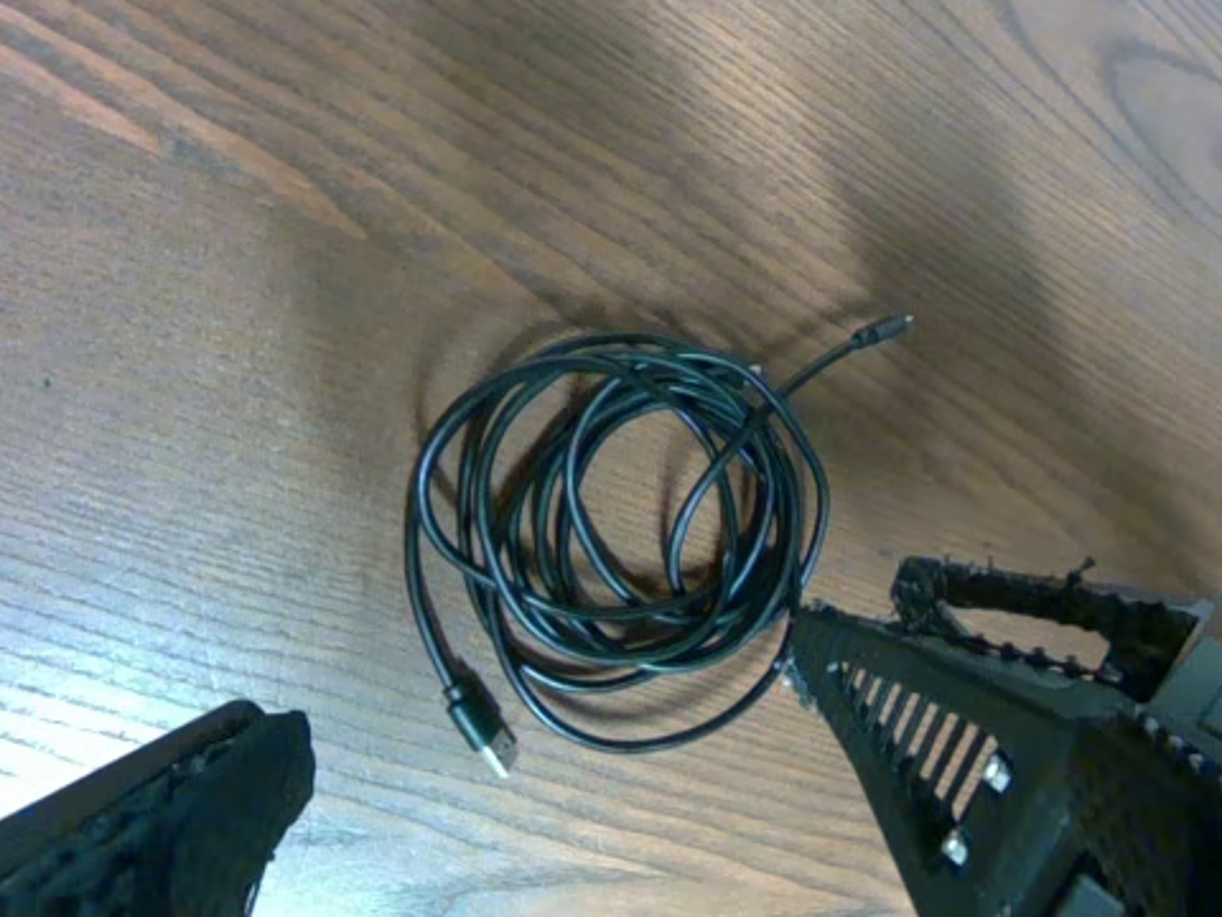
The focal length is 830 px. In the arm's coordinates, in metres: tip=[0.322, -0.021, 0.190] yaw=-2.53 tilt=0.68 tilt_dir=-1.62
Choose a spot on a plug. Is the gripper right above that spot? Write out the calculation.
Plug: pixel (474, 711)
Going straight down, the gripper lands at: (418, 593)
Gap right in the image ≈ 0.019 m
Gap up in the image ≈ -0.040 m
Image right, in the arm's axes = (cos(yaw), sin(yaw)) = (cos(-2.53), sin(-2.53)) = (-0.819, -0.574)
Image up, in the arm's axes = (-sin(yaw), cos(yaw)) = (0.574, -0.819)
Move = gap right × image right + gap up × image up = 0.019 × (-0.819, -0.574) + (-0.040) × (0.574, -0.819) = (-0.039, 0.022) m
New position = tip + move = (0.322, -0.021) + (-0.039, 0.022) = (0.283, 0.001) m
Length of the move = √((-0.039)² + 0.022²) = 0.045 m
Lined up (within 0.02 m)? 0.045 ≥ 0.02, so no
